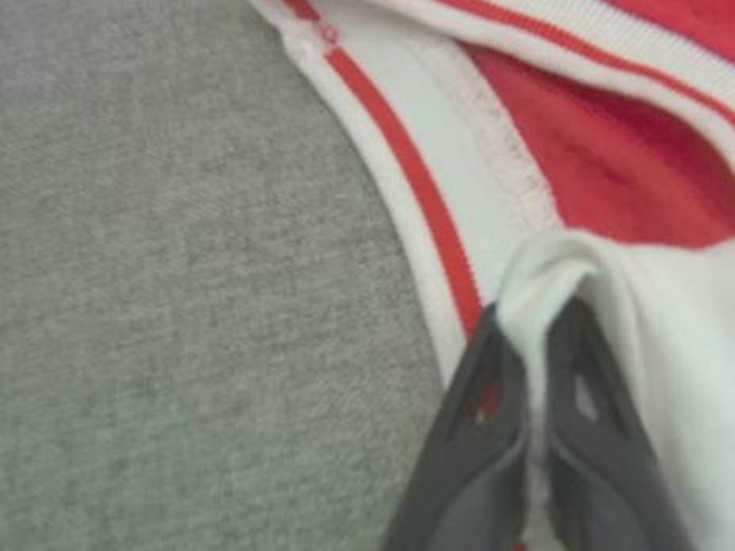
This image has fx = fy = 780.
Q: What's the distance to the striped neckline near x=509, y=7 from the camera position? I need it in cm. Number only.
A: 11.9
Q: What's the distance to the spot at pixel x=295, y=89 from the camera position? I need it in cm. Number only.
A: 13.0
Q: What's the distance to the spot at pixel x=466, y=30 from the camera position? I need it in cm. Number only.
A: 12.0
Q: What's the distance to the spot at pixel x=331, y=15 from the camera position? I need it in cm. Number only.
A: 13.3
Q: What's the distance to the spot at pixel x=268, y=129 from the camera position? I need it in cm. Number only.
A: 12.7
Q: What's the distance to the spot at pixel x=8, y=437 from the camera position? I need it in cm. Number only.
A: 10.9
